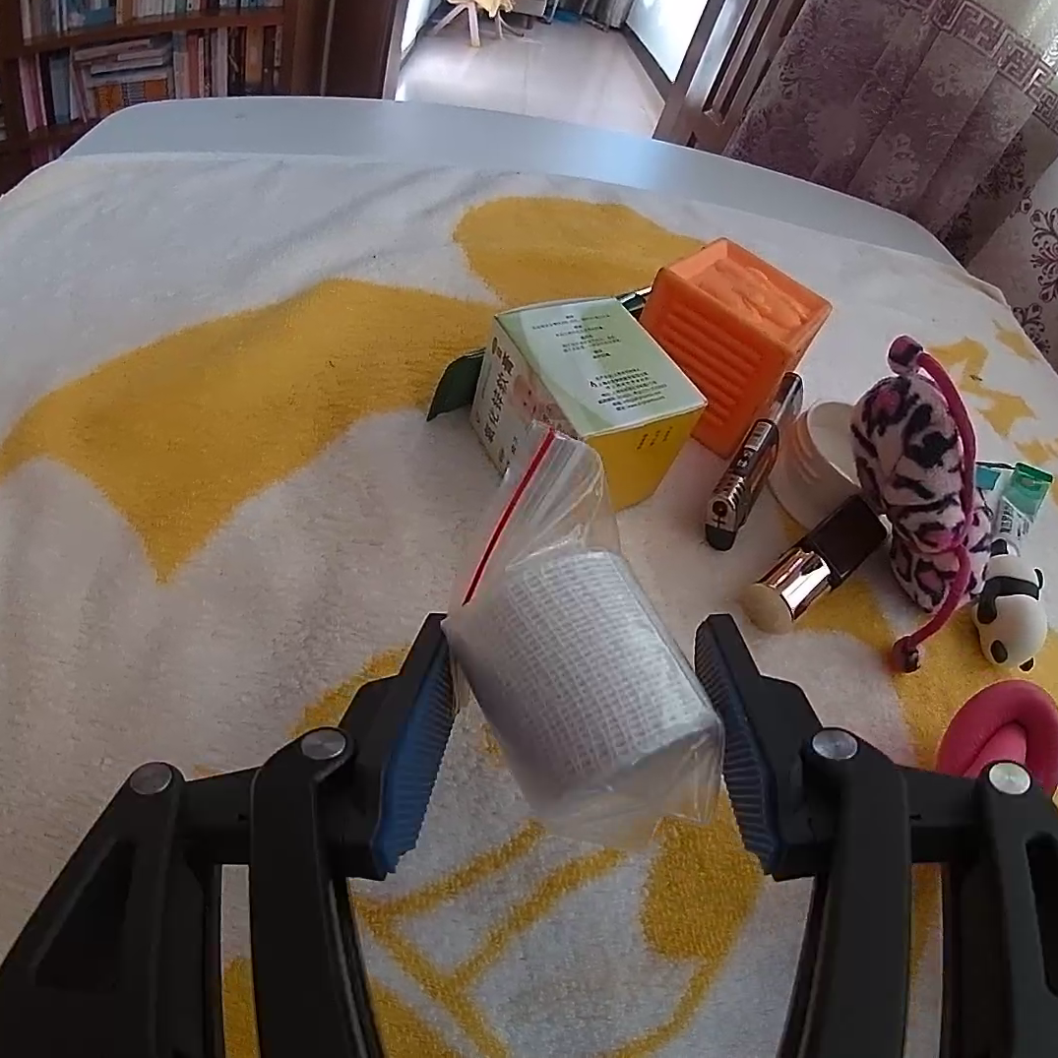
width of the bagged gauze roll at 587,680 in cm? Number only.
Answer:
3.4
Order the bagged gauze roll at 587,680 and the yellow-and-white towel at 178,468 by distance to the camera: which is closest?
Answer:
bagged gauze roll
